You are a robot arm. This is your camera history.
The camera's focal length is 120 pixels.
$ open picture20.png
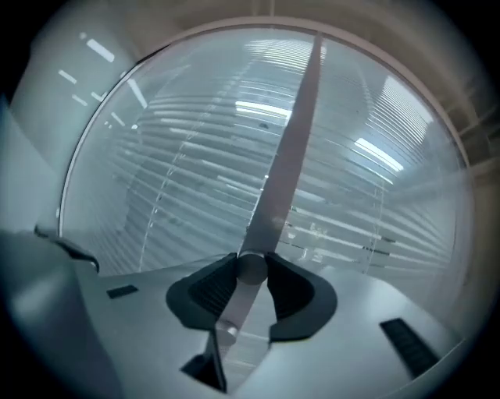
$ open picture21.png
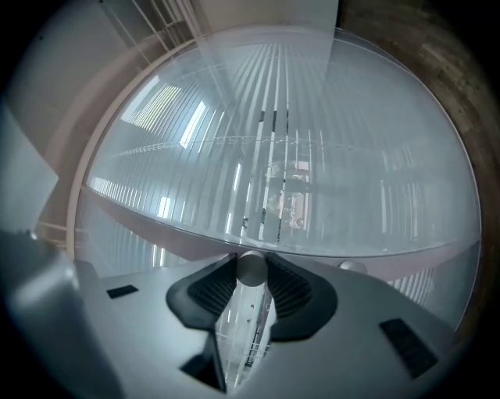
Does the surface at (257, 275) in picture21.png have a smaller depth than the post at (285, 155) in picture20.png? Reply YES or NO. YES
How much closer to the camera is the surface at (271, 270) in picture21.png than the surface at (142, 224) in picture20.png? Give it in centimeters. 6.2 cm
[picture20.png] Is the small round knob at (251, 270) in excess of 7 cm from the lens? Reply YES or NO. YES
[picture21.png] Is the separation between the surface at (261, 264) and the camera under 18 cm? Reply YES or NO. YES
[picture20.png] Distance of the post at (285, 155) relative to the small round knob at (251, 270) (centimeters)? 12.6 cm
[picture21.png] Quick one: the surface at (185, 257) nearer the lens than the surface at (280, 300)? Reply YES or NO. NO
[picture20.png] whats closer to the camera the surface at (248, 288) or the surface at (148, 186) the surface at (248, 288)
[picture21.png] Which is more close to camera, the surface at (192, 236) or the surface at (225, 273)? the surface at (225, 273)
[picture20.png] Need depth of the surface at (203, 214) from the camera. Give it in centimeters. 16.0 cm
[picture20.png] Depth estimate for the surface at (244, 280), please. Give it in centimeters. 10.3 cm
